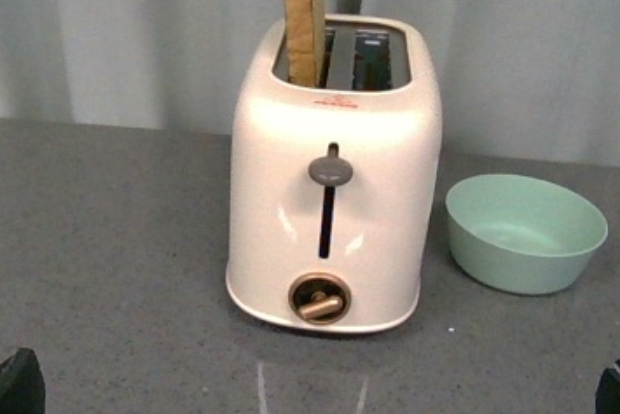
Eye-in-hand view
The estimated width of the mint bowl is 0.116 metres.
